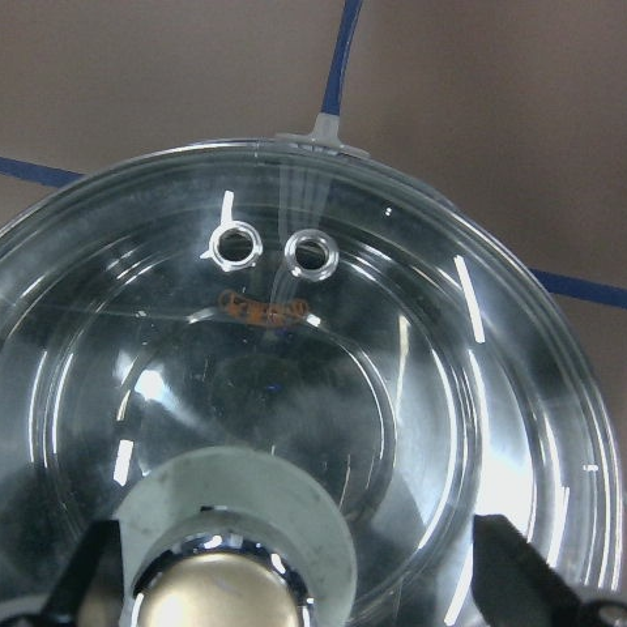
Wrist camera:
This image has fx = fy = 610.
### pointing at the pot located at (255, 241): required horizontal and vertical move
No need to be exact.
10 millimetres left and 77 millimetres up, roughly.

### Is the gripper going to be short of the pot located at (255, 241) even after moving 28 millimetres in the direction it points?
Yes.

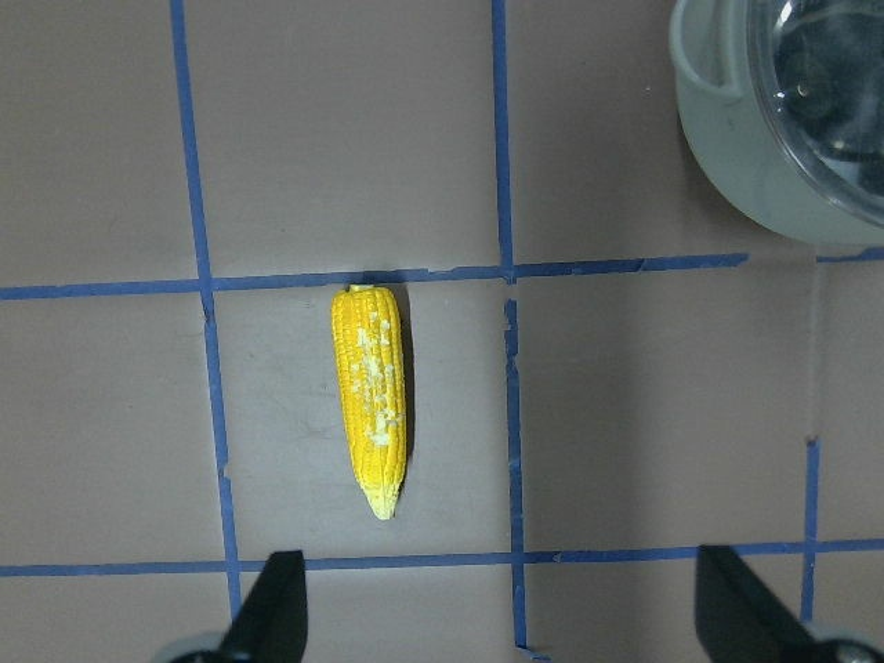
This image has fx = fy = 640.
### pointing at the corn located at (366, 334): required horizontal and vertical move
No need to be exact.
71 millimetres left and 23 millimetres up, roughly.

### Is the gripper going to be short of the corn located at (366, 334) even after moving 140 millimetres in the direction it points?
Yes.

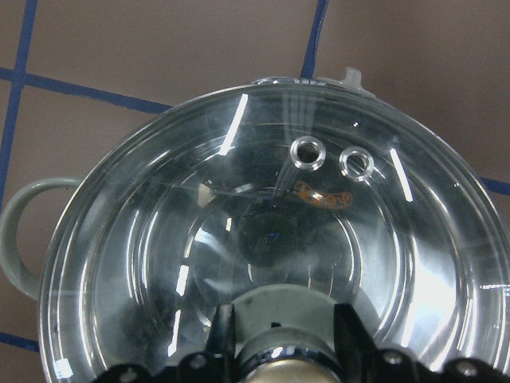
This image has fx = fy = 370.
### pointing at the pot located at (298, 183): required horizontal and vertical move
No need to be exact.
14 millimetres right and 55 millimetres up, roughly.

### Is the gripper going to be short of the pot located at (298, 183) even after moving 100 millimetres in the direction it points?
No.

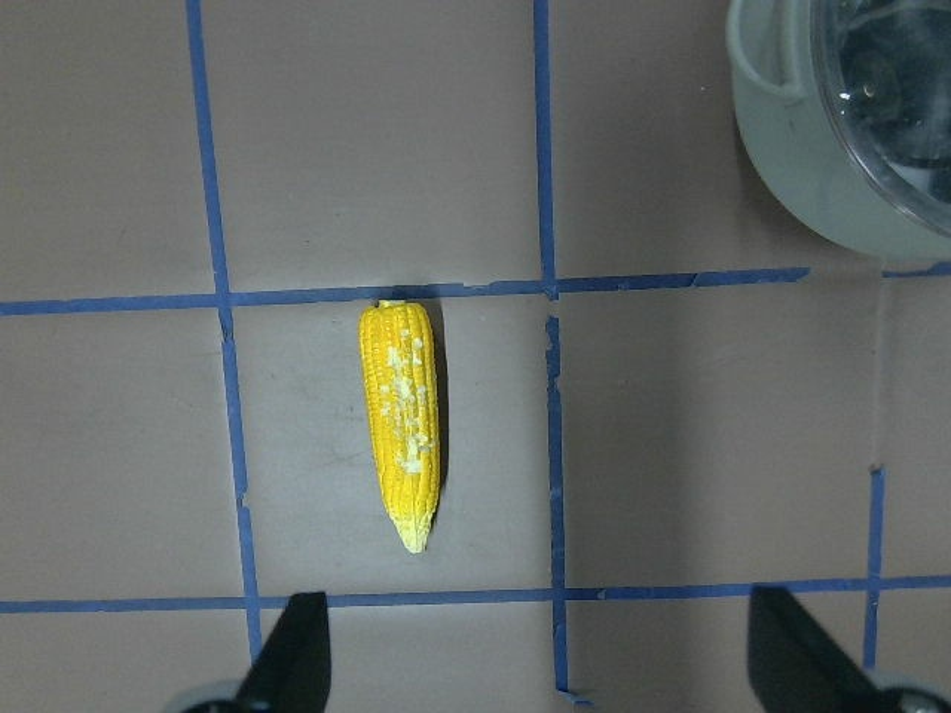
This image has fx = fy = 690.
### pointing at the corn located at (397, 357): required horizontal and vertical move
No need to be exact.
69 millimetres left and 25 millimetres up, roughly.

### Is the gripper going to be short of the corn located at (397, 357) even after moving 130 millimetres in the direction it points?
Yes.

